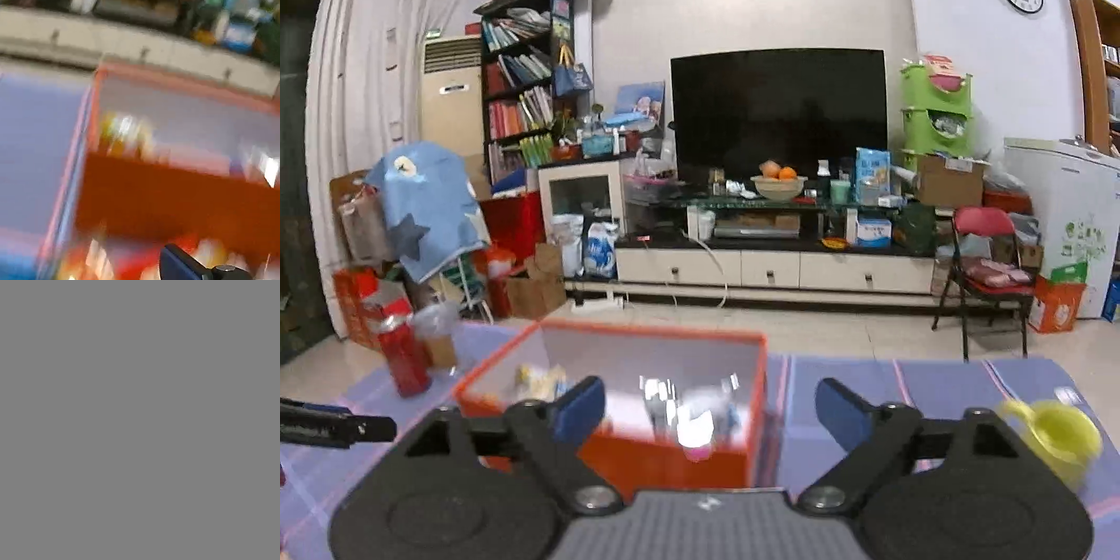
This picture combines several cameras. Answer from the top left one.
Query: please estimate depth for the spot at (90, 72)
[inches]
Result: 63.2 inches
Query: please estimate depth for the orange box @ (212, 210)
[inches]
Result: 11.7 inches
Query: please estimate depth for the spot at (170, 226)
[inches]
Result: 12.0 inches
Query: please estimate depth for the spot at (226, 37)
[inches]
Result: 61.7 inches
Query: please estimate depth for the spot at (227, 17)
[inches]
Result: 60.7 inches
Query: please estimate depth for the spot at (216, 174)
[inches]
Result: 10.8 inches
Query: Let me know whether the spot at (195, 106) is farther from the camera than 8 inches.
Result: yes
